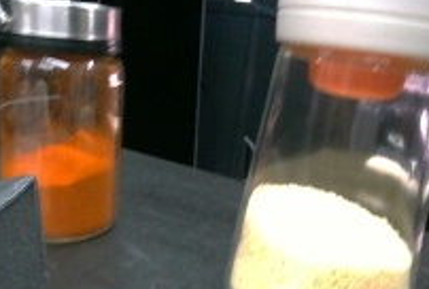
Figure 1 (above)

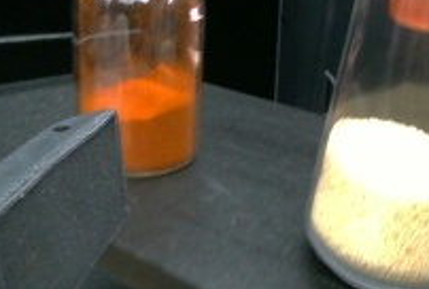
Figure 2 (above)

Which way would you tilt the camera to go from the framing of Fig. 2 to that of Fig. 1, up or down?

up

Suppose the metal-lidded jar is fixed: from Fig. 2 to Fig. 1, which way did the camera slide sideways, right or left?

right

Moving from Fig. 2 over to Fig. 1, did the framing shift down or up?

up

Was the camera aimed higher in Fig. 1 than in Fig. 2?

yes

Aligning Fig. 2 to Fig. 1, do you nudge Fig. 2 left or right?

left

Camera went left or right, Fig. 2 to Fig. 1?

right

